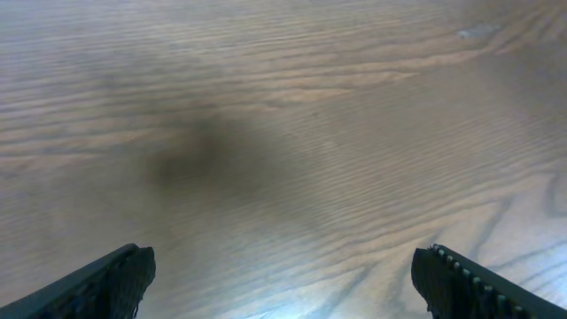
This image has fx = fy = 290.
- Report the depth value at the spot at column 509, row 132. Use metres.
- 0.365m
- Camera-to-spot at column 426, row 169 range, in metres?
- 0.322m
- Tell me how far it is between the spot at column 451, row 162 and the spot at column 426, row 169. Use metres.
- 0.036m
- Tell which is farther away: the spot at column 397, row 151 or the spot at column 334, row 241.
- the spot at column 397, row 151
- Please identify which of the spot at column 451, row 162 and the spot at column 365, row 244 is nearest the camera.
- the spot at column 365, row 244
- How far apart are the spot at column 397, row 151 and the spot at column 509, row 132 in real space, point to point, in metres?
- 0.170m
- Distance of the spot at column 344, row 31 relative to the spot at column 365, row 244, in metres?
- 0.262m
